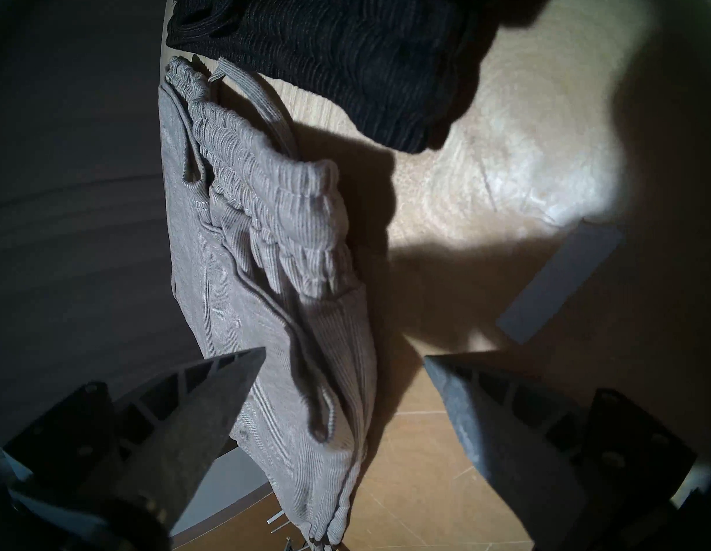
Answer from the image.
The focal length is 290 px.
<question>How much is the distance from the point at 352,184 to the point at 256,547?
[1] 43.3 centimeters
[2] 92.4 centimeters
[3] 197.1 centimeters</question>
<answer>[3]</answer>
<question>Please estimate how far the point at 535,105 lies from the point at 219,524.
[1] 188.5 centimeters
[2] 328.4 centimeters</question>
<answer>[1]</answer>
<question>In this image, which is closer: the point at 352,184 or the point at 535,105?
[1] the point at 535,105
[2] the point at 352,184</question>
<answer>[1]</answer>
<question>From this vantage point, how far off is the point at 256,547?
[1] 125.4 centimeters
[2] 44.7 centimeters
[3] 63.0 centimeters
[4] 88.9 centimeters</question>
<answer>[1]</answer>
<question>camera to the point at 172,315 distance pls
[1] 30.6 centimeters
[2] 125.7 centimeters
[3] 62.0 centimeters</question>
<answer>[2]</answer>
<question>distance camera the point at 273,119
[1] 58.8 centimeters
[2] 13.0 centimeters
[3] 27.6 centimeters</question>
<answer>[2]</answer>
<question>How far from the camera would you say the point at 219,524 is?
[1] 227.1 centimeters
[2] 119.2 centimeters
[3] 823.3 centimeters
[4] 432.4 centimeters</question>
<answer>[2]</answer>
